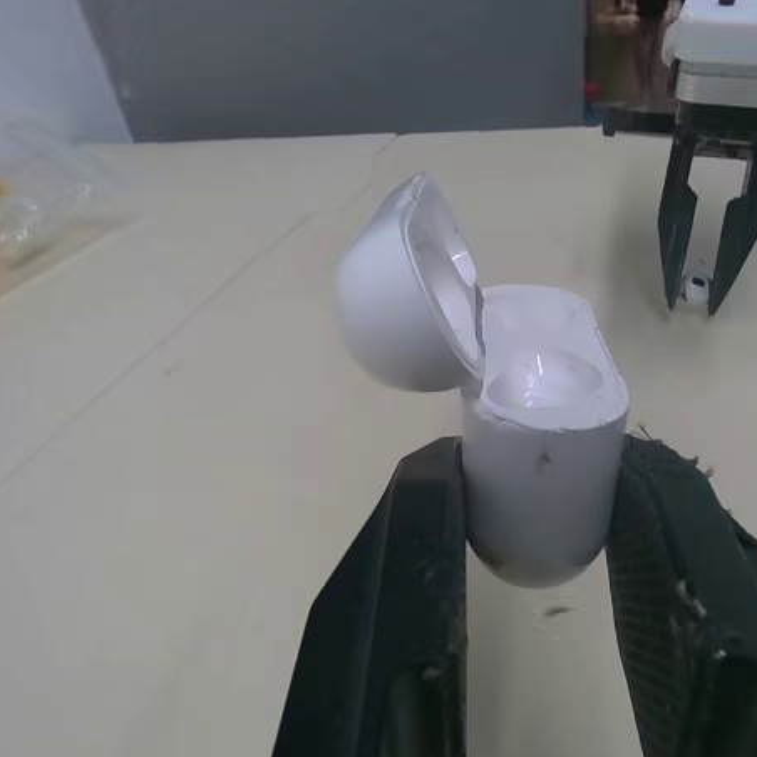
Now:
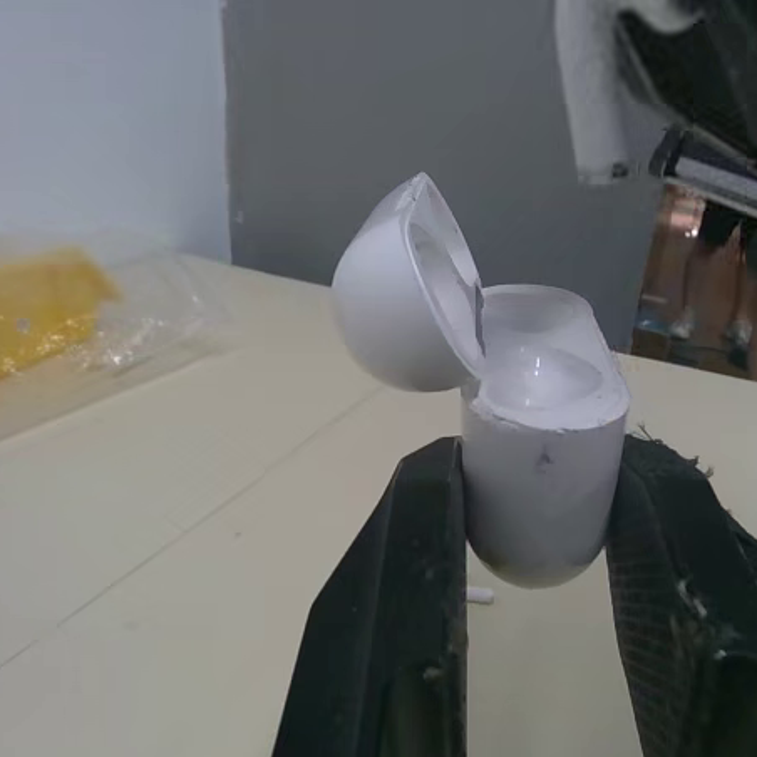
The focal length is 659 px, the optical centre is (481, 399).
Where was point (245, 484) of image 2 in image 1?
[171, 346]
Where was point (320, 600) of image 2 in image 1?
on the gripper
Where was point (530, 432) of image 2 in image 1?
moved
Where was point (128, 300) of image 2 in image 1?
[13, 190]
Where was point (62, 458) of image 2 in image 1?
out of view
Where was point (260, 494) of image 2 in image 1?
[189, 353]
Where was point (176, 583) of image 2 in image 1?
[111, 450]
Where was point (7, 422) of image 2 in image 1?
out of view
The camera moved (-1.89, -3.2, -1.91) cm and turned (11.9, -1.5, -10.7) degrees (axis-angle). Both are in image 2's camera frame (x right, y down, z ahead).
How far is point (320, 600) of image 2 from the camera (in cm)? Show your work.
Same point in image 1: it moves with the camera, so can't triangulate
Depth ≈ 6.6 cm
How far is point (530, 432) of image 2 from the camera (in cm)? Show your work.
Same point in image 1: it moved, so can't triangulate
Depth ≈ 7.4 cm
